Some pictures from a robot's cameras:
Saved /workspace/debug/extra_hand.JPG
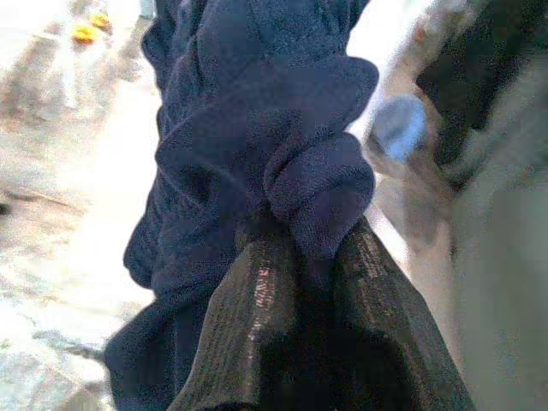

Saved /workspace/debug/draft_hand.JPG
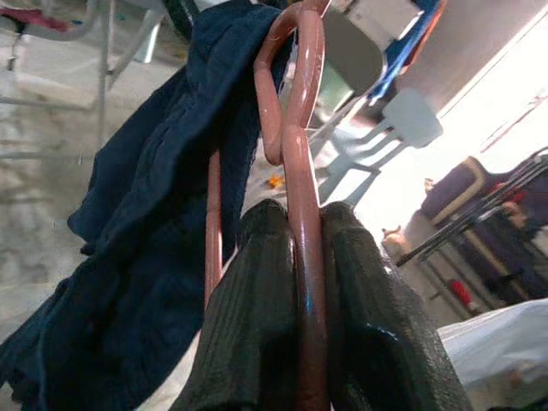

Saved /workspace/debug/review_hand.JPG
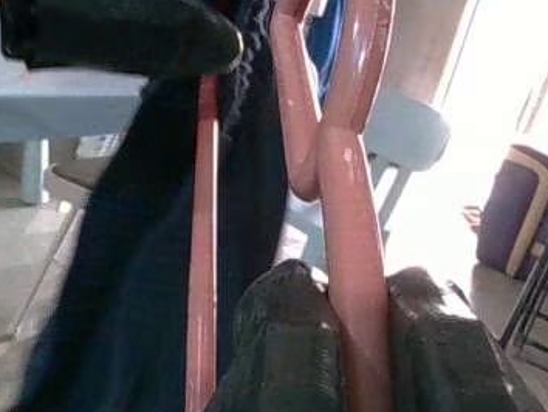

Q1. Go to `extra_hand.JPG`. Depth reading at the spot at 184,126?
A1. 111 millimeters

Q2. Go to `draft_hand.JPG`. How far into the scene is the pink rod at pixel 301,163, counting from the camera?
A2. 88 millimeters

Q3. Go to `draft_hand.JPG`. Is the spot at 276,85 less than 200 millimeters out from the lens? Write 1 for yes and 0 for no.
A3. 1

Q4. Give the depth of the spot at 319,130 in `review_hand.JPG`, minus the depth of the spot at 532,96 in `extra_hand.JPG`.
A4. -692 millimeters

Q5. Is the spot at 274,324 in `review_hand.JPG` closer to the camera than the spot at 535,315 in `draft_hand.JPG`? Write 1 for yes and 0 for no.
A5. 1

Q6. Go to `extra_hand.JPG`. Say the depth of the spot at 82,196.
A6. 873 millimeters

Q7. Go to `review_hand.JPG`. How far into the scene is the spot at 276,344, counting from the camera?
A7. 67 millimeters

